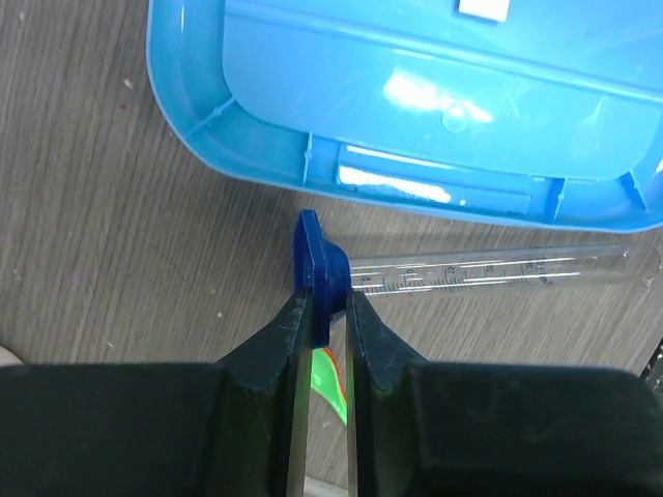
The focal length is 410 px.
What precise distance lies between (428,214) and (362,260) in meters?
0.04

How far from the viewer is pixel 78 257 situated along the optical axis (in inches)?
6.77

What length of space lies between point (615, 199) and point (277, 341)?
177mm

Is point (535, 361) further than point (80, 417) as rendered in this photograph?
Yes

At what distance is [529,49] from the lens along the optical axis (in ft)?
0.54

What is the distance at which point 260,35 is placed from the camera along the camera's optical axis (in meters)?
0.15

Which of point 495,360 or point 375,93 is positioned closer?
point 375,93

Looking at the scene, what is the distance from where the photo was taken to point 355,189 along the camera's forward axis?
0.17 m

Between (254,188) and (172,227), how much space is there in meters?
0.04

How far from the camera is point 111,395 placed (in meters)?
0.03

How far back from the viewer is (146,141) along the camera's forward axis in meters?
0.16

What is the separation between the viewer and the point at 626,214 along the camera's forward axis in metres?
0.19

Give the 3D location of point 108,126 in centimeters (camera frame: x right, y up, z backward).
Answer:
(-8.9, 5.0, -16.1)

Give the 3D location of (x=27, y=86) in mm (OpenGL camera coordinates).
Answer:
(-117, 63, -154)

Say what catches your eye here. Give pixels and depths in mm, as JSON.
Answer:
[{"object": "counter", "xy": [104, 207], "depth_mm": 169}, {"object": "blue-based cylinder", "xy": [487, 271], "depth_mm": 197}]

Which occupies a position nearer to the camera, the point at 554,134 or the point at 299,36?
the point at 299,36

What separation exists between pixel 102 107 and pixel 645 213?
240 mm

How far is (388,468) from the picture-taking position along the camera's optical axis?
55 mm
